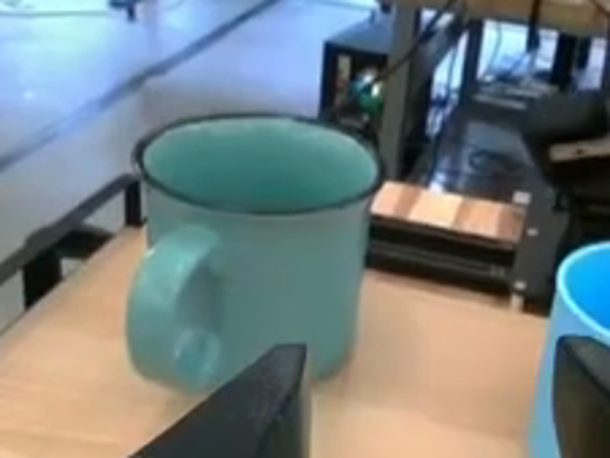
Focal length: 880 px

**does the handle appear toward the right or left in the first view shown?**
left

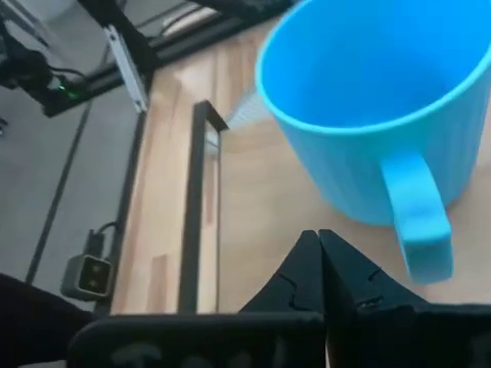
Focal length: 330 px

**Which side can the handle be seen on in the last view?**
right

